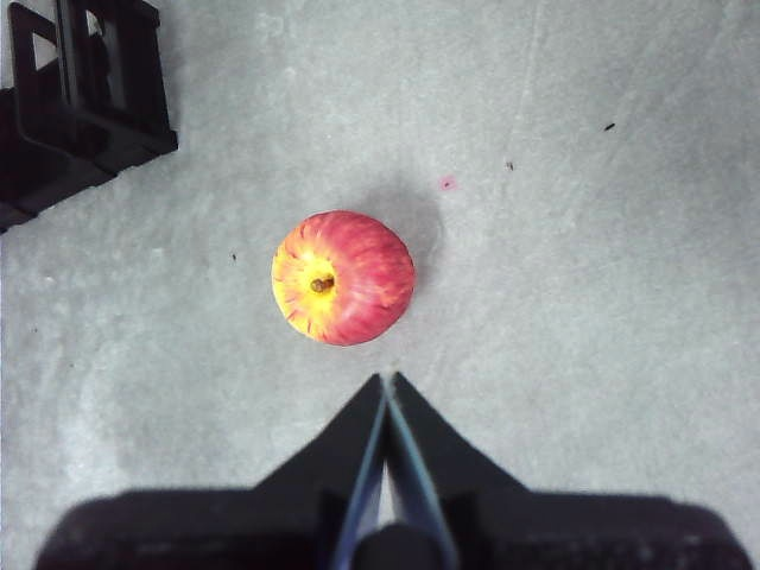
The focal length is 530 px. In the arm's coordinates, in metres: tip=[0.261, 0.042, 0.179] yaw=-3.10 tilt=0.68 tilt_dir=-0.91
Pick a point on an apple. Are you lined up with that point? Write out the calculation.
Apple: pixel (346, 277)
Going straight down, the gripper lands at: (523, 381)
Gap right in the picture ≈ -0.074 m
Gap up in the picture ≈ 0.050 m
Picture right, in the arm's axes = (cos(yaw), sin(yaw)) = (cos(-3.10), sin(-3.10)) = (-0.999, -0.042)
Picture up, in the arm's axes = (-sin(yaw), cos(yaw)) = (0.042, -0.999)
Move = gap right · picture right + gap up · picture up = -0.074 · (-0.999, -0.042) + 0.050 · (0.042, -0.999) = (0.076, -0.047) m
New position = tip + move = (0.261, 0.042) + (0.076, -0.047) = (0.337, -0.005) m
Length of the move = √(0.076² + (-0.047)²) = 0.089 m
Lined up (within 0.02 m)? 0.089 ≥ 0.02, so no
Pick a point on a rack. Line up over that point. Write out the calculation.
Rack: pixel (76, 96)
Going straight down, the gripper lands at: (523, 381)
Gap right in the picture ≈ -0.258 m
Gap up in the picture ≈ 0.174 m
Picture right, in the arm's axes = (cos(yaw), sin(yaw)) = (cos(-3.10), sin(-3.10)) = (-0.999, -0.042)
Picture up, in the arm's axes = (-sin(yaw), cos(yaw)) = (0.042, -0.999)
Move = gap right · picture right + gap up · picture up = -0.258 · (-0.999, -0.042) + 0.174 · (0.042, -0.999) = (0.265, -0.163) m
New position = tip + move = (0.261, 0.042) + (0.265, -0.163) = (0.526, -0.121) m
Length of the move = √(0.265² + (-0.163)²) = 0.311 m
Already lined up (within 0.02 m)? 0.311 ≥ 0.02, so no
